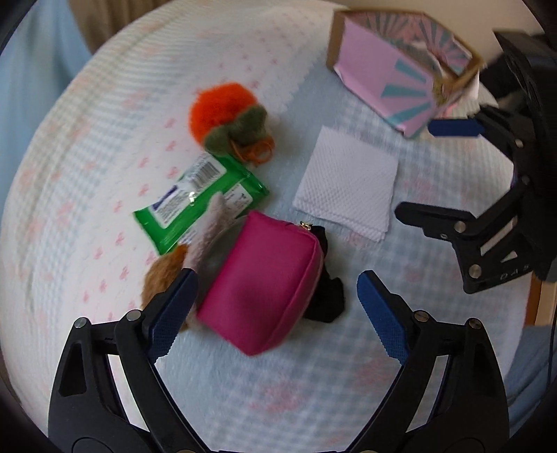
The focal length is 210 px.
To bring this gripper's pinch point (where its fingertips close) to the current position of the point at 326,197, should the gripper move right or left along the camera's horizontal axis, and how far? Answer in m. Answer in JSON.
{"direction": "right", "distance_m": 0.040}

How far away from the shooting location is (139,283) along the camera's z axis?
0.15 meters

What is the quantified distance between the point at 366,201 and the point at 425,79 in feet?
0.51

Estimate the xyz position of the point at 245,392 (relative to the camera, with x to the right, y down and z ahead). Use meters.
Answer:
(-0.028, 0.153, 0.139)

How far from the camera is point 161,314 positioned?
70mm

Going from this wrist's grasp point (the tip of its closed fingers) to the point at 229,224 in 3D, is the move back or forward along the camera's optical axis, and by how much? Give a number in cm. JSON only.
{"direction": "forward", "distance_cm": 4.0}

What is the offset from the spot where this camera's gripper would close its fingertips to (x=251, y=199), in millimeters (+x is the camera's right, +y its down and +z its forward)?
(-22, -48, 45)

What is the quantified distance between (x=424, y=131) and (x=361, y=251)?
182mm

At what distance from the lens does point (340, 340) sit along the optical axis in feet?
0.51

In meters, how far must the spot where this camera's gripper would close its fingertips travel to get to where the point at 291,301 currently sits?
0.02

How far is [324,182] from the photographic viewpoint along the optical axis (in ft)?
0.60

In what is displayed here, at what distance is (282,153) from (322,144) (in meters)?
0.04

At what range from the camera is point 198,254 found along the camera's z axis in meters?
0.15

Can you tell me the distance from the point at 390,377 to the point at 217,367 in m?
0.16

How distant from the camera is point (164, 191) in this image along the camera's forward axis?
0.17 meters

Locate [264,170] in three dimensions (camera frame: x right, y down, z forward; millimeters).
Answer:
(-12, -40, 186)

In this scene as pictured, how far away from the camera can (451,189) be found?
187 millimetres

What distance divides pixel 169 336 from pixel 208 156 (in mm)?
153

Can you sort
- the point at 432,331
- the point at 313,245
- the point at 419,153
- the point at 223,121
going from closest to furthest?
the point at 432,331 → the point at 313,245 → the point at 223,121 → the point at 419,153

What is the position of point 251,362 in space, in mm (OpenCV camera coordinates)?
(-22, 122, 150)

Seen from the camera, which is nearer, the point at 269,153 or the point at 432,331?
the point at 432,331

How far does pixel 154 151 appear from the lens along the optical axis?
0.18m

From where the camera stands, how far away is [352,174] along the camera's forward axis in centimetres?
18.5

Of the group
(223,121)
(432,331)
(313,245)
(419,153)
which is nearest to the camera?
(432,331)

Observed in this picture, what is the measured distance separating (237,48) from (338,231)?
0.28m

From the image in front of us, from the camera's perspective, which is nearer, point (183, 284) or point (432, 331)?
point (432, 331)

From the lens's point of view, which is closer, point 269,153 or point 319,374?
point 319,374
